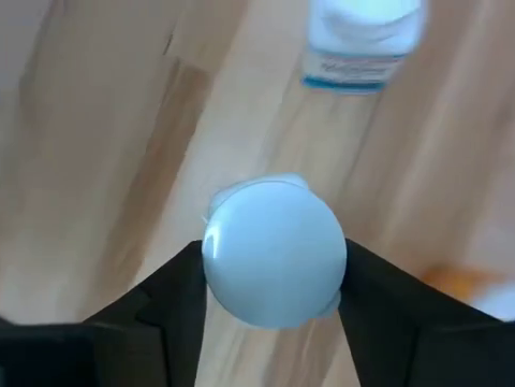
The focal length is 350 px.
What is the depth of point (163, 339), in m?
0.06
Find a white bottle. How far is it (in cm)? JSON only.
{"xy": [365, 31], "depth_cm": 13.7}
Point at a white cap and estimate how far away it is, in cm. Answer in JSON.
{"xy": [275, 254], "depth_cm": 9.4}
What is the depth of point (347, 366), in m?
0.21
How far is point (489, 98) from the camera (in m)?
0.20
